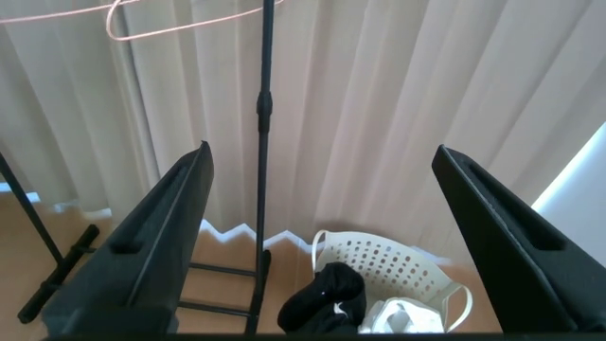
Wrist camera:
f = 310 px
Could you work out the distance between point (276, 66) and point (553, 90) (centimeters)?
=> 81.5
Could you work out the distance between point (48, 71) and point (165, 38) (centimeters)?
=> 42.9
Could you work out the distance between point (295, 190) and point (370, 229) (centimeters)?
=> 38.5
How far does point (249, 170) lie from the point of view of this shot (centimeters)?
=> 121.6
